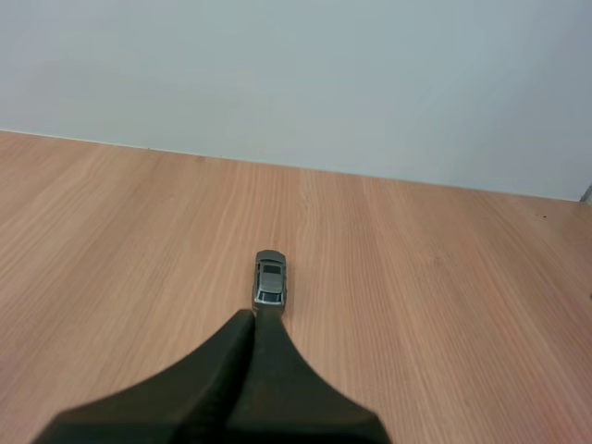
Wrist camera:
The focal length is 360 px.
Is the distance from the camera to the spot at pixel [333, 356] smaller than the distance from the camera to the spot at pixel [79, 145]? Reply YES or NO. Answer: YES
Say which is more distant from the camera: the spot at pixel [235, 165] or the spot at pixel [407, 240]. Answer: The spot at pixel [235, 165].
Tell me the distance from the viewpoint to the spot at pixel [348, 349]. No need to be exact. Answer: That's 26 centimeters.
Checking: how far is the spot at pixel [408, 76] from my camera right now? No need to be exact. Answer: Estimated at 42 centimeters.
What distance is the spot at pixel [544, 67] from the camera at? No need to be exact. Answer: About 41 centimeters from the camera.
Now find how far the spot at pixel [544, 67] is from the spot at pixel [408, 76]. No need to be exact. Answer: Around 16 centimeters, point to point.
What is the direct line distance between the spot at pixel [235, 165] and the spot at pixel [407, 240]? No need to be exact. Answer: Roughly 24 centimeters in a straight line.
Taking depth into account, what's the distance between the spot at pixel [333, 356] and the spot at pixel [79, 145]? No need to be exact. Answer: It comes to 42 centimeters.
